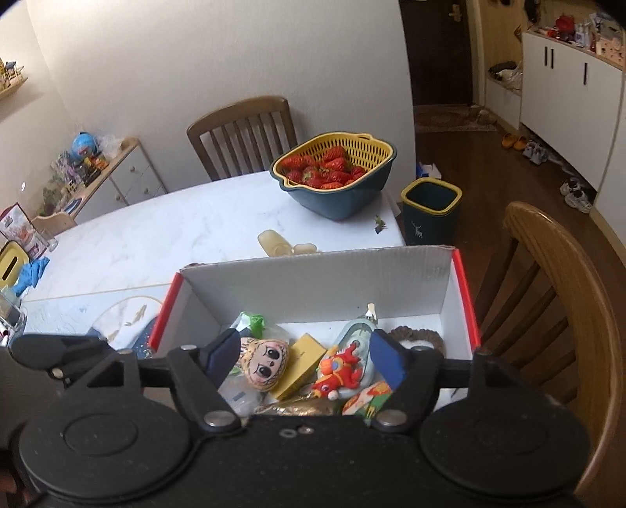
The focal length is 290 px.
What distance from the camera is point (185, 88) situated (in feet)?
3.366

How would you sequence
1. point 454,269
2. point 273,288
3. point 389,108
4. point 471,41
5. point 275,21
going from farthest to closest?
point 471,41 → point 389,108 → point 275,21 → point 273,288 → point 454,269

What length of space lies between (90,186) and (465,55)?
314.0cm

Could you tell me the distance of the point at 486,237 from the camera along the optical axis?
1290 millimetres

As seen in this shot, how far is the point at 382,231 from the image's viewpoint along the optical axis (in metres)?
0.420

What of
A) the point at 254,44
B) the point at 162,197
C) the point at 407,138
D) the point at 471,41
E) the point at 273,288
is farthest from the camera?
the point at 471,41

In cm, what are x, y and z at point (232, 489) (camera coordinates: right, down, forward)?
(-1.2, 3.7, 3.7)

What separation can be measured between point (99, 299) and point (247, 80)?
1.024 m

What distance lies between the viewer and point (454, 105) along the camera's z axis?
2.334 m

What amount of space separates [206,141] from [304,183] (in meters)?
0.962

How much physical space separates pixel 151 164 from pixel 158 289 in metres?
1.165

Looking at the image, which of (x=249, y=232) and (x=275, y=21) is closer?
(x=249, y=232)

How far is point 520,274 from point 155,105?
73.03 inches

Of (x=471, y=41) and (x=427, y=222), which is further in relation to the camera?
(x=471, y=41)

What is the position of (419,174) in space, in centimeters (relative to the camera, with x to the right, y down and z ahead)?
(59.3, -48.8, 140.5)

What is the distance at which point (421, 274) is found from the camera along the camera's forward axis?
26.3 cm

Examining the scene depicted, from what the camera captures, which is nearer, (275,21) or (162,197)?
(162,197)

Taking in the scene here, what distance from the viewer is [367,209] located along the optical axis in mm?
457

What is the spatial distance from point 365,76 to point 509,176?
128.6 cm

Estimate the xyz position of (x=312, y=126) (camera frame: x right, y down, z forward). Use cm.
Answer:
(2.4, -62.7, 119.3)

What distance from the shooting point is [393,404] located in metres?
0.062

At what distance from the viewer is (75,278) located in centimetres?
56.6

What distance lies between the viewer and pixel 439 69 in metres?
2.093
